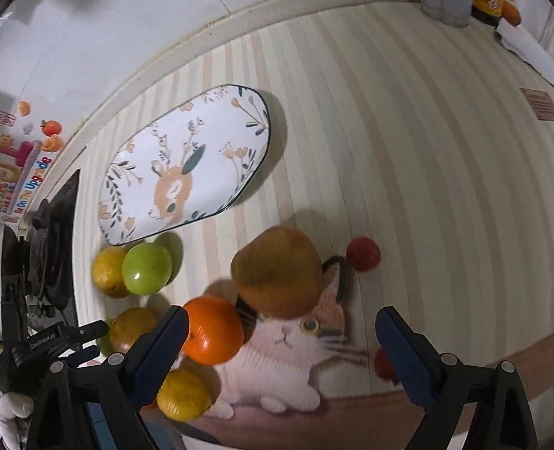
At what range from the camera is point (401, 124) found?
0.623ft

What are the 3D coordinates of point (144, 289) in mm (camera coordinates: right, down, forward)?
(-136, 63, 212)

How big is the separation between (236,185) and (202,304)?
11.1cm

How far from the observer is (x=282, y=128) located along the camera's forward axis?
23.1 centimetres

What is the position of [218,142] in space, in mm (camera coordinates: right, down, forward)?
(-63, -91, 247)

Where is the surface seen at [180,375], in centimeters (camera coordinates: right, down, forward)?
(-9.6, 14.6, 18.8)

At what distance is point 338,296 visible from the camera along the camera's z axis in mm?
185

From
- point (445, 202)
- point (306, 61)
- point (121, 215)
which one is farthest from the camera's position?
point (121, 215)

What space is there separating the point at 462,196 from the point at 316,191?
0.437 ft

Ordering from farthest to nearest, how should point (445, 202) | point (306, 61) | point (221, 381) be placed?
point (306, 61), point (221, 381), point (445, 202)

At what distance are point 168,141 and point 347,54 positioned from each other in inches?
9.74

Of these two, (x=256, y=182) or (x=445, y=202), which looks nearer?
(x=445, y=202)

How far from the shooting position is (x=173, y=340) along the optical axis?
0.278 ft

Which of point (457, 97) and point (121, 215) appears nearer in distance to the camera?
point (457, 97)

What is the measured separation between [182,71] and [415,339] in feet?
1.462

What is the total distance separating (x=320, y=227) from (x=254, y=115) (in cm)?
13.0

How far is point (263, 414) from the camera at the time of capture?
0.603 ft

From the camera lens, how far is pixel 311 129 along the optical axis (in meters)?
0.220

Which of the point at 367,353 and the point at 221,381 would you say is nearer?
the point at 367,353

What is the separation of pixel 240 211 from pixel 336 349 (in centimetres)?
15.3

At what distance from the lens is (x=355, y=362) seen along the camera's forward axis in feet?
0.552

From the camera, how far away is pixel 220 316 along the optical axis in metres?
0.178

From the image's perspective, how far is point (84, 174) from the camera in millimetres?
389
